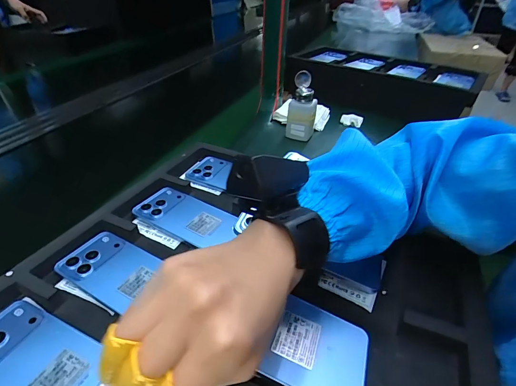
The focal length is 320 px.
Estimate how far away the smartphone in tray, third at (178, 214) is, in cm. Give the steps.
Edge pixels: (145, 200), (232, 239)
True size ≈ 13.7 cm
Apparent size = √((232 − 145)² + (239 − 200)²) = 95 px
Distance from the camera = focal length × true size ÷ apparent size = 320 × 13.7 ÷ 95 = 46.1 cm
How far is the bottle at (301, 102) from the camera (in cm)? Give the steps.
Edge pixels: (307, 71), (298, 140)
True size ≈ 14.8 cm
Apparent size = √((307 − 298)² + (140 − 71)²) = 70 px
Distance from the camera = focal length × true size ÷ apparent size = 320 × 14.8 ÷ 70 = 67.7 cm
